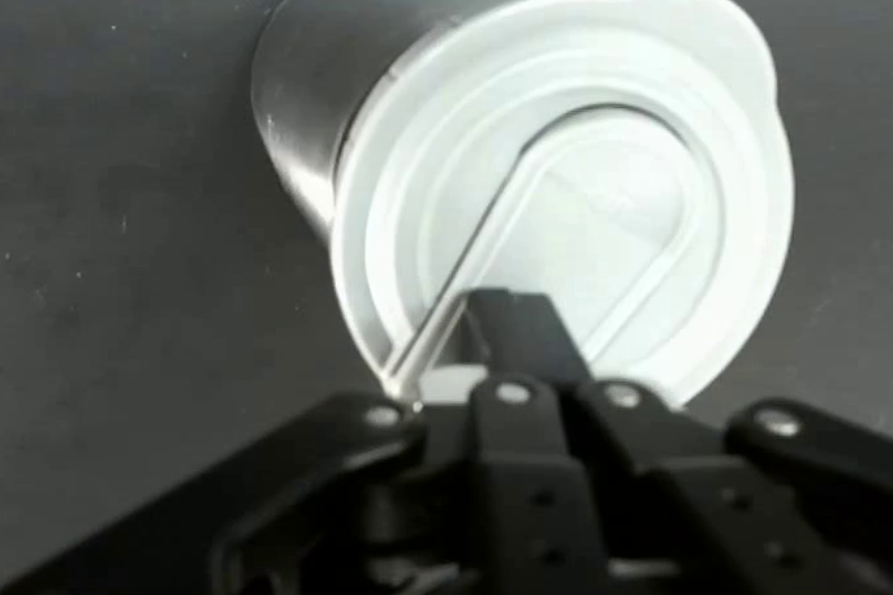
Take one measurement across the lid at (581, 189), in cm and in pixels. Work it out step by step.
True span ≈ 8.6 cm
Endpoints: (337, 180), (792, 197)
Apparent span = √((792 - 337)² + (197 - 180)²) = 455 px
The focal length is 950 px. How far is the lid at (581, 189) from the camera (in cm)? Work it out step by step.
Depth = focal length × true span / apparent span = 950 × 8.6 / 455 = 18.0 cm
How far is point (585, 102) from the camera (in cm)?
17.0
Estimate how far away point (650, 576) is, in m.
0.097
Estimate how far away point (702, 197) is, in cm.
17.7
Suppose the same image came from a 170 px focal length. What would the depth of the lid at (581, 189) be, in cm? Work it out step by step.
Depth = focal length × true span / apparent span = 170 × 8.6 / 455 = 3.2 cm
